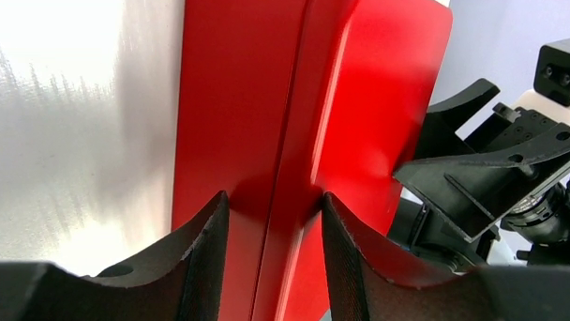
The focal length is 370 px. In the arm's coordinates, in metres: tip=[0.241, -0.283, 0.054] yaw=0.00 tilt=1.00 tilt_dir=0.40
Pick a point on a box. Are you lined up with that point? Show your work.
Box: at (355, 97)
Spot straight below the gripper: (272, 200)
Gap right in the image ≈ 0.029 m
Gap up in the image ≈ 0.039 m
Image right, in the arm's axes = (cos(yaw), sin(yaw)) = (cos(0.00), sin(0.00)) = (1.000, 0.000)
Image up, in the arm's axes = (-sin(yaw), cos(yaw)) = (0.000, 1.000)
Move = gap right · image right + gap up · image up = 0.029 · (1.000, 0.000) + 0.039 · (0.000, 1.000) = (0.029, 0.039) m
Goal = tip + move = (0.241, -0.283) + (0.029, 0.039) = (0.270, -0.244) m
Length of the move = √(0.029² + 0.039²) = 0.049 m
Lined up (within 0.02 m)? 0.049 ≥ 0.02, so no
